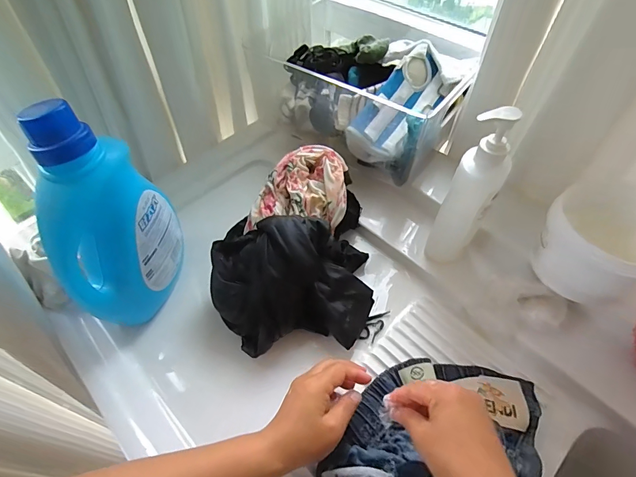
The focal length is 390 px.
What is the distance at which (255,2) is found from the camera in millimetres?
604

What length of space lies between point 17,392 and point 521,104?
87.0cm

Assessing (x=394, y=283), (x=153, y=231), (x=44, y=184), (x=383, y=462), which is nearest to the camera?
(x=44, y=184)

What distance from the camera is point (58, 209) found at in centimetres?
36.6

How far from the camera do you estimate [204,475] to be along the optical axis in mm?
333

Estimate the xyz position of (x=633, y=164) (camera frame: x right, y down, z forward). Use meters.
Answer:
(0.364, -0.086, 0.481)

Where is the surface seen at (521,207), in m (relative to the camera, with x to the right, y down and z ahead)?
(0.308, -0.048, 0.620)

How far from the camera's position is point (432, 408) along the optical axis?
1.134 feet

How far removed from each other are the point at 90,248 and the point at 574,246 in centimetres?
56.2

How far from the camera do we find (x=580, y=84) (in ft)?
1.512

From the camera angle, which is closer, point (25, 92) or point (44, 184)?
point (44, 184)

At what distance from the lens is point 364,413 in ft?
1.505

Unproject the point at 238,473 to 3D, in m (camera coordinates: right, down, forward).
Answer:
(-0.073, 0.212, 0.344)

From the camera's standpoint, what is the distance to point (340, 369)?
16.31 inches

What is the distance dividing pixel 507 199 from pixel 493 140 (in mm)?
216

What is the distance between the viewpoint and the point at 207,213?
67.5 centimetres

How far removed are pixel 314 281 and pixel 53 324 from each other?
423 millimetres

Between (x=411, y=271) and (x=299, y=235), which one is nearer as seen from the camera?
(x=299, y=235)

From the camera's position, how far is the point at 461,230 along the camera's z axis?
0.523 m

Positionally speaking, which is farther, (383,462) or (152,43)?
(152,43)

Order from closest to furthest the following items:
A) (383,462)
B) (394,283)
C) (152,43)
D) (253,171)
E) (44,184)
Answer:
1. (44,184)
2. (383,462)
3. (152,43)
4. (253,171)
5. (394,283)

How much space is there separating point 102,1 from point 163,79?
171 mm

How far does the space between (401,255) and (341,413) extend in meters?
0.280
